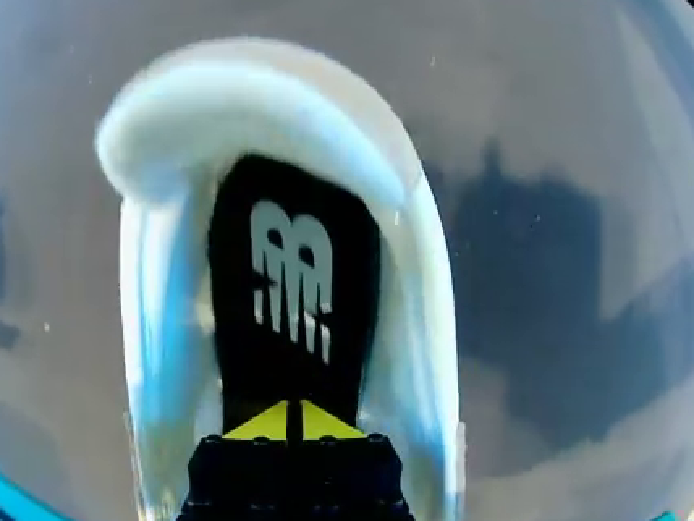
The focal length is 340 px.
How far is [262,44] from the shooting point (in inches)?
5.68

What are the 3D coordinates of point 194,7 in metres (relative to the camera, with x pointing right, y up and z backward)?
(-0.078, 0.145, -0.139)

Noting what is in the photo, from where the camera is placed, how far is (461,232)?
0.519 ft

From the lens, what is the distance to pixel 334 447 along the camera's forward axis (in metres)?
0.079

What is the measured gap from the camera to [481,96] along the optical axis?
0.150m

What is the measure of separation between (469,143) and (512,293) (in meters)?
0.078

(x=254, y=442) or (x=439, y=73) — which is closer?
(x=254, y=442)

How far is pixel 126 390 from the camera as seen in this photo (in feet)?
0.544

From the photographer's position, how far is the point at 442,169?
0.507 feet

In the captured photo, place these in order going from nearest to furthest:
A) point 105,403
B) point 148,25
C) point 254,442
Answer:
1. point 254,442
2. point 148,25
3. point 105,403

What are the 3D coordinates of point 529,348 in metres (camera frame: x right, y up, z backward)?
(0.103, -0.047, -0.167)

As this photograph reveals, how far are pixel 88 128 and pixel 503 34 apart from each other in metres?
0.242

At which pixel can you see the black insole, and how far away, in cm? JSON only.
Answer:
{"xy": [291, 264], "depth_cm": 11.3}

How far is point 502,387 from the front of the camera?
0.170m

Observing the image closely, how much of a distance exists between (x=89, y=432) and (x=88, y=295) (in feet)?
0.361

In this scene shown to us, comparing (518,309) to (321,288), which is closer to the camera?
(321,288)

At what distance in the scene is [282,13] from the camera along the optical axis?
5.60 inches

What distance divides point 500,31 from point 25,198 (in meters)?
0.310
